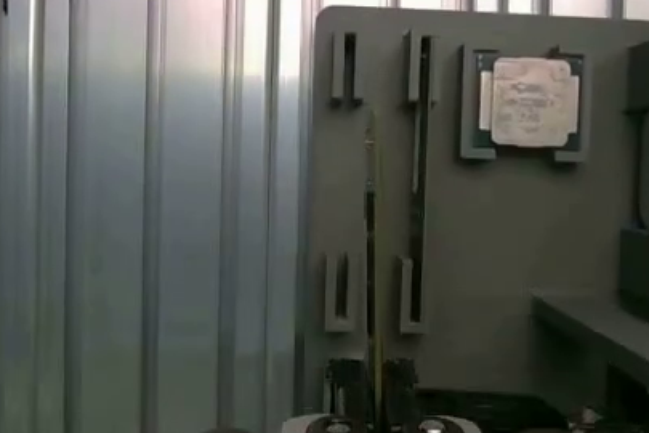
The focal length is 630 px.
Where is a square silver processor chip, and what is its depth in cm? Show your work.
Location: (536, 90)
Opposite edges: (535, 58), (535, 146)
Span in pixels = 146 - 58 = 88 px
Real span ~ 4.3 cm
Depth = focal length * real span / span in pixels = 630 * 4.3 / 88 = 30.8 cm
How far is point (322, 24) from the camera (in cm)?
32.0
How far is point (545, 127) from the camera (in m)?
0.311
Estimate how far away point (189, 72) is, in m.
0.323
